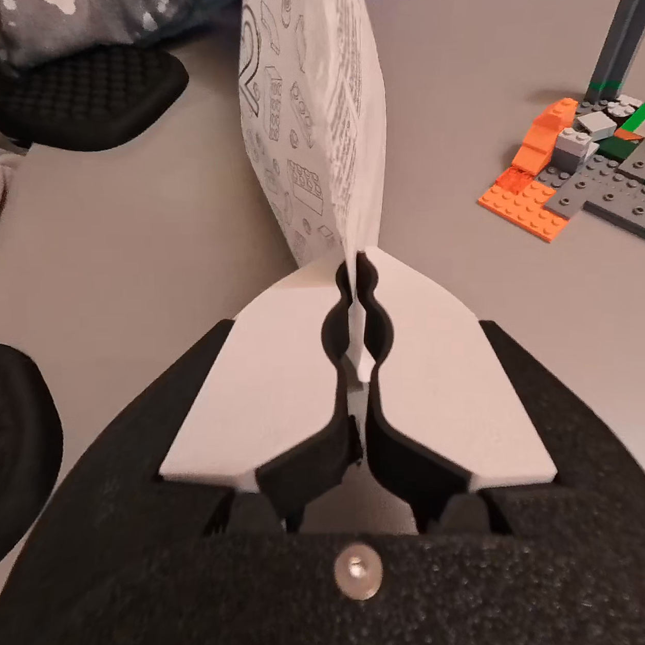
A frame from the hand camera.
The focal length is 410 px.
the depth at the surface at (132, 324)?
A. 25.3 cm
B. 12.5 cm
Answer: A
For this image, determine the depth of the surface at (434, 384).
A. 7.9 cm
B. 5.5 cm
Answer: A
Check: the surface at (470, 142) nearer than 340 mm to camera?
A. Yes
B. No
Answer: A
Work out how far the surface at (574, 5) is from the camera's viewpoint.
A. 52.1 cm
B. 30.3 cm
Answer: B
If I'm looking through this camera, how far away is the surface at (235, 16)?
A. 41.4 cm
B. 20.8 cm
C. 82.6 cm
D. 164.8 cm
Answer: A
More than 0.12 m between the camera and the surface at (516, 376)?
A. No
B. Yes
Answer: A
